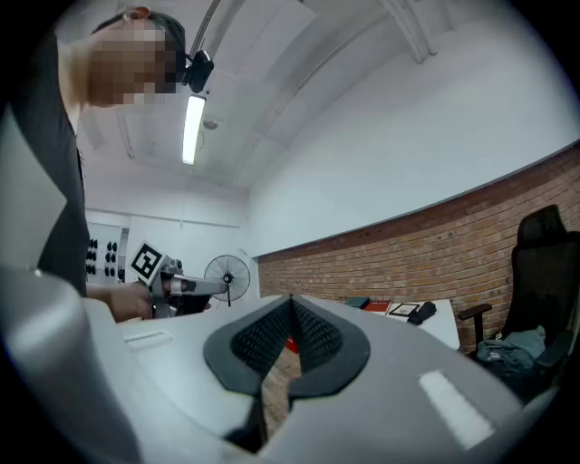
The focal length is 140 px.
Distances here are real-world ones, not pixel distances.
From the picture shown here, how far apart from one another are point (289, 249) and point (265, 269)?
35.58 inches

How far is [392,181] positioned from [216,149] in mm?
2626

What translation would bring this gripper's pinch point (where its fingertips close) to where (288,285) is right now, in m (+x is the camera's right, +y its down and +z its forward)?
(-0.051, 0.809, 1.898)

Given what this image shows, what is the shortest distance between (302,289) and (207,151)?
276.8cm

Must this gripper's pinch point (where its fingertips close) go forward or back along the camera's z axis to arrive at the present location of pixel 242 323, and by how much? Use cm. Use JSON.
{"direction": "back", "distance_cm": 4.2}

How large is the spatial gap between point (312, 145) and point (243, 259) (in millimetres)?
2566

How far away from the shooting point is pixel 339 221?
1269 mm

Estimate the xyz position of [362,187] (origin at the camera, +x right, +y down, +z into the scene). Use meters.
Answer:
(0.615, -0.369, 1.106)

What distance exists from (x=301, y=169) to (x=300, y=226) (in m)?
0.781

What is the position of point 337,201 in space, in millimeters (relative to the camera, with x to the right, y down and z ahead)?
(447, -270, 1304)

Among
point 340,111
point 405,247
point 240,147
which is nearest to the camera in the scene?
point 405,247

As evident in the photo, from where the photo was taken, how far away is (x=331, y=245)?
148.6 cm

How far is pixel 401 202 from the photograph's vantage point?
84.0 centimetres

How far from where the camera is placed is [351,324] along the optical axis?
6.2 centimetres

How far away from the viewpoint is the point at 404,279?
864 mm

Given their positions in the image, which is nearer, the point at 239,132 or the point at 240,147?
the point at 239,132

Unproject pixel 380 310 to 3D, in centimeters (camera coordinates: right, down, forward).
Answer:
(61.5, 57.3, 77.9)

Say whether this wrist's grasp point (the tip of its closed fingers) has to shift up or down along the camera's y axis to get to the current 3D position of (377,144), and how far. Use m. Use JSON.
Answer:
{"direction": "up", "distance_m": 0.802}

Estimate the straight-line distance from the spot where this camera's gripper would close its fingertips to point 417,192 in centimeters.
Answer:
114.1

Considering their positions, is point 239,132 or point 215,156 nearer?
point 239,132

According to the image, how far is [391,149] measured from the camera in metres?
0.889

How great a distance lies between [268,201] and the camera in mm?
2456

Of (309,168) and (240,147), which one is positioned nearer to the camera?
(309,168)

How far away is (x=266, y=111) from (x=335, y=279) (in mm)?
2343

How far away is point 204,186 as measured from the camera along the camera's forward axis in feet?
8.946

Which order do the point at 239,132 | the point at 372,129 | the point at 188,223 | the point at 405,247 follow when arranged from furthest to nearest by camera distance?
the point at 188,223 > the point at 239,132 > the point at 372,129 > the point at 405,247

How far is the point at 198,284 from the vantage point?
0.696 ft
